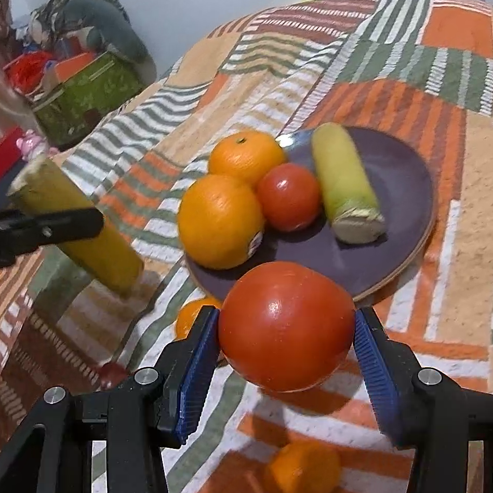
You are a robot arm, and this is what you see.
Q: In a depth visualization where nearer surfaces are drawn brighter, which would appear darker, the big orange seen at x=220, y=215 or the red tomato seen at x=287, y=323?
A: the big orange
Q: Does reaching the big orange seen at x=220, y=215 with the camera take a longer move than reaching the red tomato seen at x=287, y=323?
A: yes
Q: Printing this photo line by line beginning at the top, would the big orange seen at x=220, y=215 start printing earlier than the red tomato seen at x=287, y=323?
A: yes
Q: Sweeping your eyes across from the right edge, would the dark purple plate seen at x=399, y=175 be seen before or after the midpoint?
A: before
